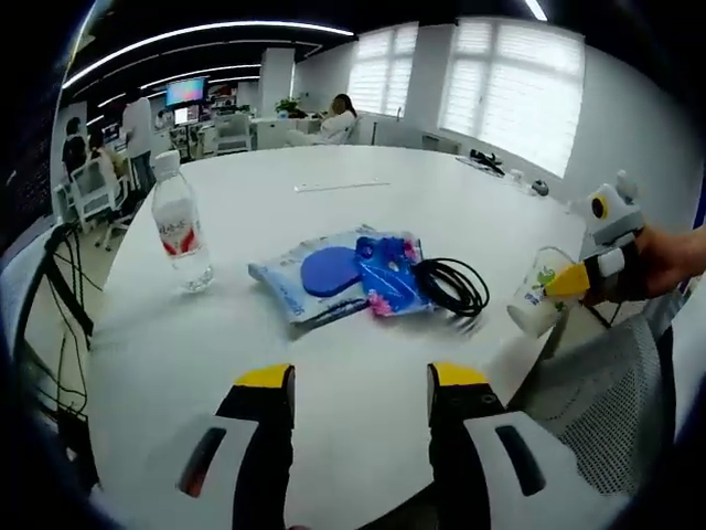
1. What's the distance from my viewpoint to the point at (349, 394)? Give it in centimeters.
19.2 cm
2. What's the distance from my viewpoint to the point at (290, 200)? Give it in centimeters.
49.6 cm
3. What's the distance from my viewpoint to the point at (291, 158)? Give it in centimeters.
81.1 cm
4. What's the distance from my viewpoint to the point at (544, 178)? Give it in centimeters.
168.1 cm
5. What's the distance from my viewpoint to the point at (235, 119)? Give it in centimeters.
231.8 cm
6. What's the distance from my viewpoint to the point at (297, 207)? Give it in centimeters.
47.5 cm
